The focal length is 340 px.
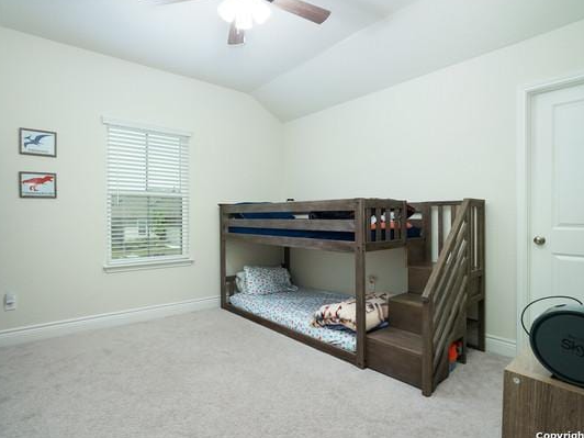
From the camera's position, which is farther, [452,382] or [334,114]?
[334,114]

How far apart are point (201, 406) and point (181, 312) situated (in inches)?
72.6

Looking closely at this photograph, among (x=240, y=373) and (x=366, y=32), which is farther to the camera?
(x=366, y=32)

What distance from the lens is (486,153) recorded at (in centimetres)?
272

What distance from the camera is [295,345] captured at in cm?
277

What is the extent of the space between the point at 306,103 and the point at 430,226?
196 centimetres

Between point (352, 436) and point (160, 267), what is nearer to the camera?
point (352, 436)

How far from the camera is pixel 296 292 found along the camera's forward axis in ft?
12.8

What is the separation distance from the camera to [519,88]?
2.54m

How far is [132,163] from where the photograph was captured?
3.29 meters

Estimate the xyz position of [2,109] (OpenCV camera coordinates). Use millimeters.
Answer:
(-2301, -872, 2601)

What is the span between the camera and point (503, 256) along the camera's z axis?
2669 mm

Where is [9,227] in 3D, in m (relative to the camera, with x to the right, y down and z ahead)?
(-2.28, 0.07, 2.63)

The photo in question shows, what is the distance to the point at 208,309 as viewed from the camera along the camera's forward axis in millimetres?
3783

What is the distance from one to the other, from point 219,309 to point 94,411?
203 cm

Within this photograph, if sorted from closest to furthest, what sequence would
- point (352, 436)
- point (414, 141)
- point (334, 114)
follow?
point (352, 436)
point (414, 141)
point (334, 114)

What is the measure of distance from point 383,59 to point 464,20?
679mm

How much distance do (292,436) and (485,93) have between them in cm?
268

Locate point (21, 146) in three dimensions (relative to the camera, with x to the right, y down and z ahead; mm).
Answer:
(-2204, -589, 2671)

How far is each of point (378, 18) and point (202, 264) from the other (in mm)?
2836

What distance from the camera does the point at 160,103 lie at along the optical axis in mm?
3464

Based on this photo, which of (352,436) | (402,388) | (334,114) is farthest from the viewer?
(334,114)

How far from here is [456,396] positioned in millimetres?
2015
